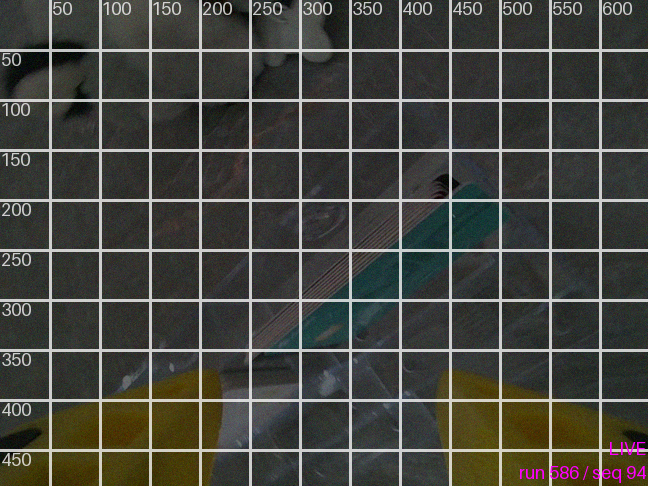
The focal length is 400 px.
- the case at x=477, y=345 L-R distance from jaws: Right: 74 millimeters
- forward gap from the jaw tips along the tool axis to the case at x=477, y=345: 85 millimeters
